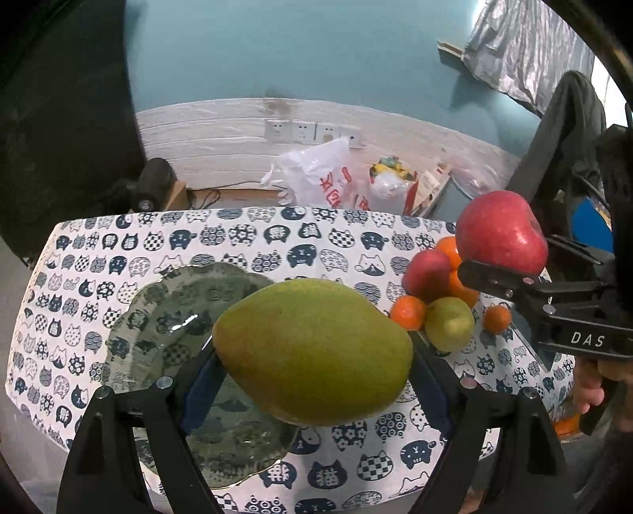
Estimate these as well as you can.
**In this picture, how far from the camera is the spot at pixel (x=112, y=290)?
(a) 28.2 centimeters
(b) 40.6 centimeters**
a

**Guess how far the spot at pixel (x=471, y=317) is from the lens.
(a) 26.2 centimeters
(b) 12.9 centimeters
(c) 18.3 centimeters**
a

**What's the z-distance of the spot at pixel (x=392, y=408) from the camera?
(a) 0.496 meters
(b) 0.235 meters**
b

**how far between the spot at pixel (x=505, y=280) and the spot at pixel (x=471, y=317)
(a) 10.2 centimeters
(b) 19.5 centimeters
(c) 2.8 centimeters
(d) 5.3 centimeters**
b

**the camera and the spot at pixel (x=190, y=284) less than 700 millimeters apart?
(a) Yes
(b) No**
a

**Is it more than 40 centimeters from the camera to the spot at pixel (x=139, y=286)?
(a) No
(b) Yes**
a

